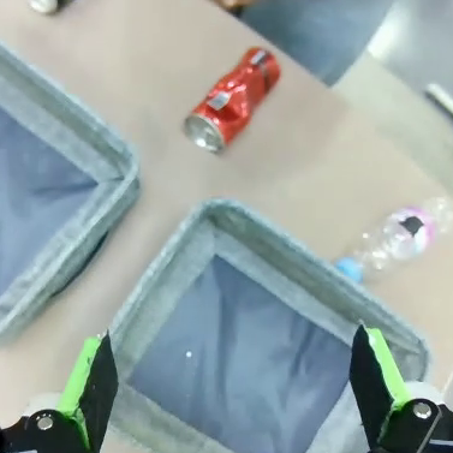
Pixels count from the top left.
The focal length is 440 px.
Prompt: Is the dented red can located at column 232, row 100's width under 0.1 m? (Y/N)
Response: Y.

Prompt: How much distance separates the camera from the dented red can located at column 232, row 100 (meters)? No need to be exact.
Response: About 0.45 m.

